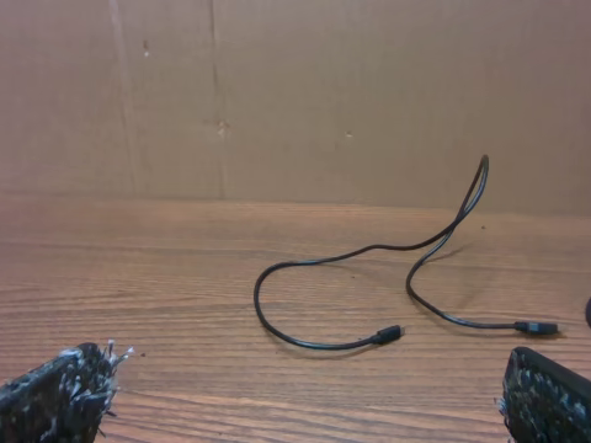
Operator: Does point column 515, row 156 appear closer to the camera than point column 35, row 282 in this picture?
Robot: no
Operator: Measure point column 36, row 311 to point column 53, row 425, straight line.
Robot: 38.8 cm
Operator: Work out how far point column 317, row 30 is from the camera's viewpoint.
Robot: 53.3 cm
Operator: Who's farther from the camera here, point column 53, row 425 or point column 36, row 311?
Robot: point column 36, row 311
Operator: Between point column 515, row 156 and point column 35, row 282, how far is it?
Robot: 64.3 cm
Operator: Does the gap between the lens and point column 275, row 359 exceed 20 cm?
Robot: yes
